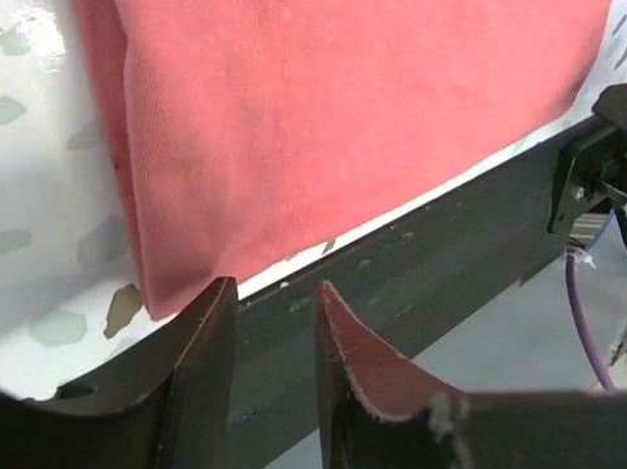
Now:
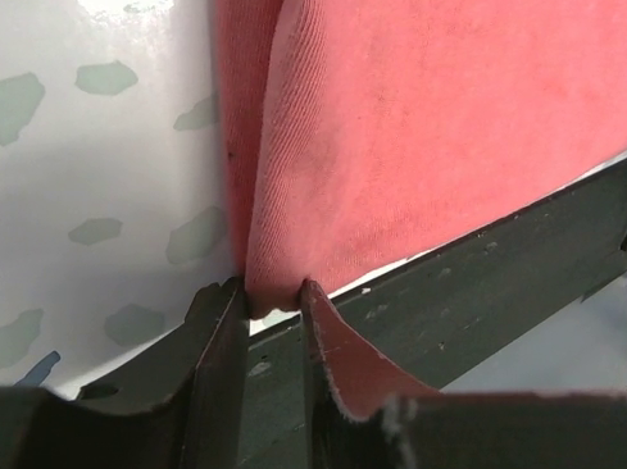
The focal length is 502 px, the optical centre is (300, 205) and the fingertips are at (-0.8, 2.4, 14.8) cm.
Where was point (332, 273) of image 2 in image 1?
[233, 268]
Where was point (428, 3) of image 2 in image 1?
[277, 26]
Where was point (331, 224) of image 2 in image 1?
[221, 222]
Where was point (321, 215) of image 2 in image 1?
[205, 214]
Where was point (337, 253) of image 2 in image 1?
[234, 248]
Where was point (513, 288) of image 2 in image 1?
[441, 276]
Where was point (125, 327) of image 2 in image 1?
[48, 329]
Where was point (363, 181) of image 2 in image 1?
[248, 182]
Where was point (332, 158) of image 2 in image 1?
[200, 160]
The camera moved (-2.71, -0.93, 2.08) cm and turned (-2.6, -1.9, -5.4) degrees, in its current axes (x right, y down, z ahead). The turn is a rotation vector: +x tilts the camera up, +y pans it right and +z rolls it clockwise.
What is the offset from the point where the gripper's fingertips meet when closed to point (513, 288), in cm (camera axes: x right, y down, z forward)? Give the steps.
Match in image 1: (441, 276)
Lens distortion: small
Corrected for the turn = (441, 276) rotated by (2.6, 1.9, 5.4) degrees = (452, 267)
Shift in x = 452 − 513 = -61 px
Pixels from centre = 452 − 300 = 152 px
Depth = (focal length × move right − pixels from centre × move ahead) ÷ shift = (502 × (-2.71) − 152 × 2.08) ÷ (-61) = (-1360.42 − 316.16) ÷ (-61) = -1676.58 ÷ (-61) = 27.5 cm
Right of the camera = (x − centre x) × depth ÷ focal length = (513 − 300) × 27.5 ÷ 502 = 11.7 cm
Down from the camera = (y − centre y) × depth ÷ focal length = (288 − 205) × 27.5 ÷ 502 = 4.5 cm
From the fingertips = (right, down, depth) − fingertips = (11.7, 4.5, 27.5) − (-0.8, 2.4, 14.8) = (12.5, 2.1, 12.7) cm
Between the fingers? no
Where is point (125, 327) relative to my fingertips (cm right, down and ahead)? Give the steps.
Match in image 1: (48, 329)
Lens distortion: small
Corrected for the turn = (48, 329) rotated by (2.6, 1.9, 5.4) degrees = (61, 281)
Shift in x = 61 − 125 = -64 px
Pixels from centre = 61 − 300 = -239 px
Depth = (focal length × move right − pixels from centre × move ahead) ÷ shift = (502 × (-2.71) − (-239) × 2.08) ÷ (-64) = (-1360.42 − (-497.12)) ÷ (-64) = -863.3 ÷ (-64) = 13.5 cm
Right of the camera = (x − centre x) × depth ÷ focal length = (125 − 300) × 13.5 ÷ 502 = -4.7 cm
Down from the camera = (y − centre y) × depth ÷ focal length = (327 − 205) × 13.5 ÷ 502 = 3.3 cm
From the fingertips = (right, down, depth) − fingertips = (-4.7, 3.3, 13.5) − (-0.8, 2.4, 14.8) = (-3.9, 0.9, -1.3) cm
Between the fingers? maybe
